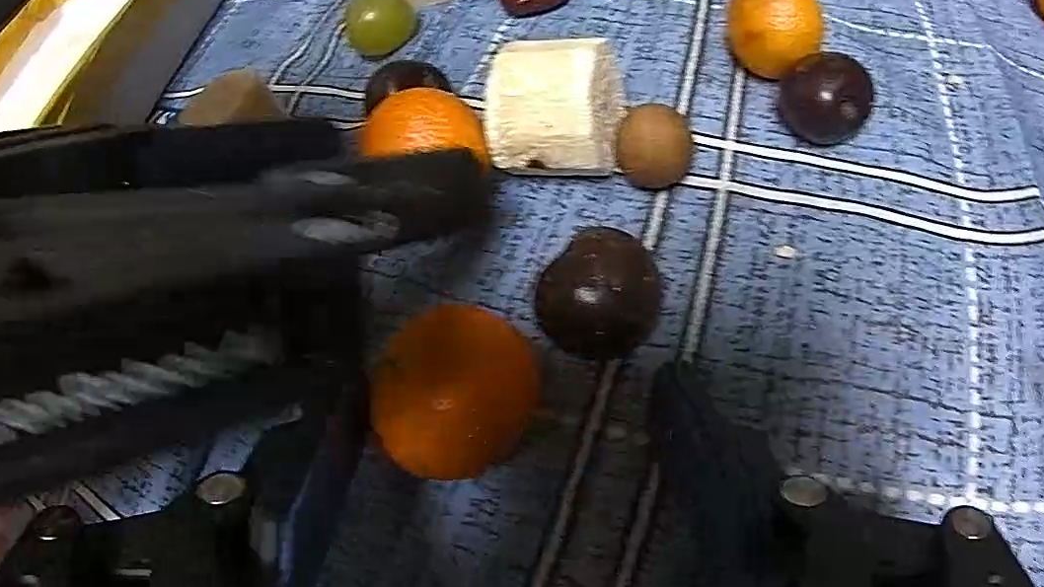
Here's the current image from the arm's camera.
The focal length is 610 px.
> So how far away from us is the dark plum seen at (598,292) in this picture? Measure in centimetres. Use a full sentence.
The picture puts the dark plum seen at (598,292) at a depth of 12 centimeters.
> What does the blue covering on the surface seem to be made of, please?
It seems to be made of fabric.
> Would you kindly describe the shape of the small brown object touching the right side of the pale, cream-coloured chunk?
Round, like a ball
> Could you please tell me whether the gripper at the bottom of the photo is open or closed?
The gripper is open, with its fingers spread apart.
